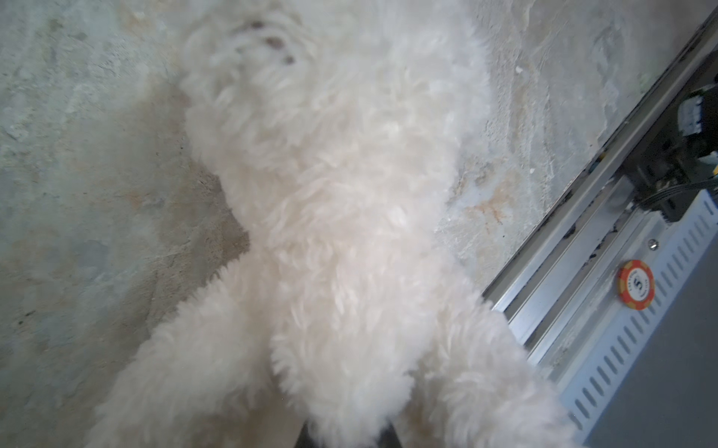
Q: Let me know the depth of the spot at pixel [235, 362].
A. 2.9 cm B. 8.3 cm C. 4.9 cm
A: B. 8.3 cm
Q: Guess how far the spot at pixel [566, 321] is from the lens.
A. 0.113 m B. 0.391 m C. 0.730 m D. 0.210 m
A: D. 0.210 m
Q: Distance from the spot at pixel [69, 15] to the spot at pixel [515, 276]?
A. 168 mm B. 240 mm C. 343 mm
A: C. 343 mm
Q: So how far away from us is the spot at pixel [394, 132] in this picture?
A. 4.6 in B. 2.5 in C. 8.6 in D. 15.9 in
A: B. 2.5 in
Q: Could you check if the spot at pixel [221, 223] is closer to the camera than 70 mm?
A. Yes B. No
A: B. No
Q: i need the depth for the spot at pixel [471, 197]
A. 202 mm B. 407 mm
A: A. 202 mm
